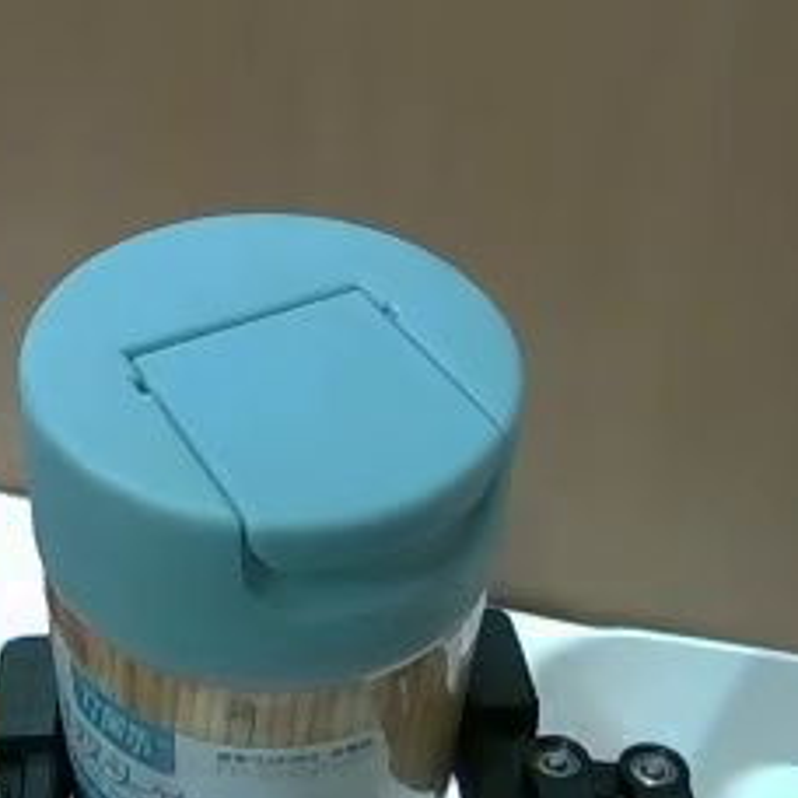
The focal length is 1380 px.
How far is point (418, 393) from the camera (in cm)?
12.1
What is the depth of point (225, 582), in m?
0.11
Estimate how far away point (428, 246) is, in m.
0.45
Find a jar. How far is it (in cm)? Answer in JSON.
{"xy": [267, 400], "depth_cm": 12.0}
